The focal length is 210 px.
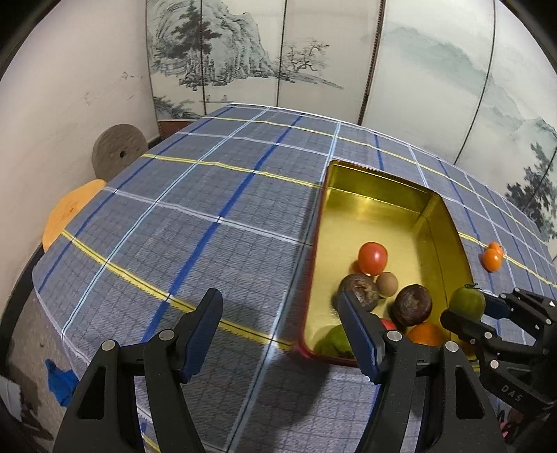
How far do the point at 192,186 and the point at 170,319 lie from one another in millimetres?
191

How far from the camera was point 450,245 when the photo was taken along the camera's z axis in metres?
0.201

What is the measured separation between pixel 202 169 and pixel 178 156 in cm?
7.7

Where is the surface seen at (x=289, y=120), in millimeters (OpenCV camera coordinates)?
(24, -286, 478)

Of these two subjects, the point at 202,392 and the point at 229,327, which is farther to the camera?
the point at 229,327

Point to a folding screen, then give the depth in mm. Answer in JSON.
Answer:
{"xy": [275, 52], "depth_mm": 793}

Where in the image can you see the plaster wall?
(70, 115)

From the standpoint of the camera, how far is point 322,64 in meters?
0.709

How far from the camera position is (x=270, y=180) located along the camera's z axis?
30.0 centimetres

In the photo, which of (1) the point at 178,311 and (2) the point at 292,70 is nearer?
(1) the point at 178,311

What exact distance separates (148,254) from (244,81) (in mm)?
1165

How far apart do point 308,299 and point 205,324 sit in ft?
0.241

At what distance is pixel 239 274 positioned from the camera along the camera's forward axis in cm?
20.0

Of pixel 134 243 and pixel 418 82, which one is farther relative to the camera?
pixel 418 82

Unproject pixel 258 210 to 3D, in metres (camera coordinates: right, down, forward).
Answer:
(-0.026, -0.030, 0.258)

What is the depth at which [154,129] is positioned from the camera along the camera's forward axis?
134.6cm

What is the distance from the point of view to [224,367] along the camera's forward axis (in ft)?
0.467

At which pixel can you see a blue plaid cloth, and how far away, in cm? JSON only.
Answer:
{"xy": [195, 216], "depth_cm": 24.6}

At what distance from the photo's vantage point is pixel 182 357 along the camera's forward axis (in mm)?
63

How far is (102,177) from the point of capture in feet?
3.321
